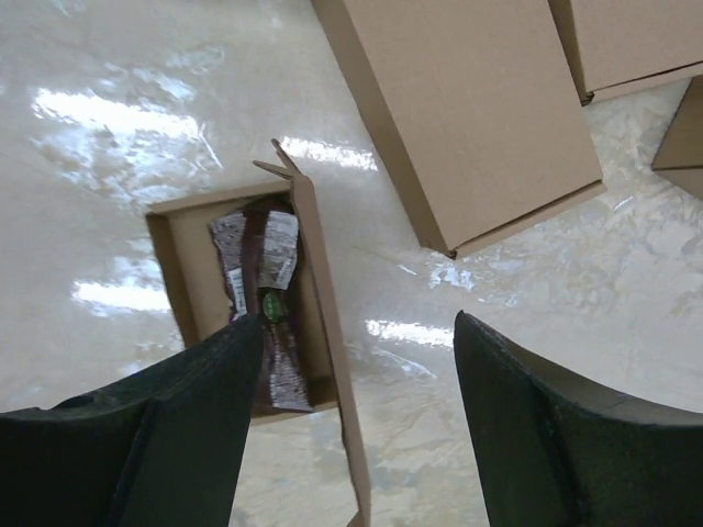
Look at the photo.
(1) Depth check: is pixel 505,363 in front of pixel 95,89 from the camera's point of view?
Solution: Yep.
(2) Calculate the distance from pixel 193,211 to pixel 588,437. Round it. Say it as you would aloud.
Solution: Twenty-four centimetres.
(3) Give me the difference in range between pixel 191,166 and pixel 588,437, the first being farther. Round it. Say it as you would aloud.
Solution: Nineteen centimetres.
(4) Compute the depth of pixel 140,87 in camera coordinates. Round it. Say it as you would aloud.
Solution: Twenty-four centimetres.
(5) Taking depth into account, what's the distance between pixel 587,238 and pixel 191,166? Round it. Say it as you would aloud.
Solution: Twenty-five centimetres.
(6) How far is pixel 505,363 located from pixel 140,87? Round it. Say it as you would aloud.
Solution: Twenty-four centimetres.
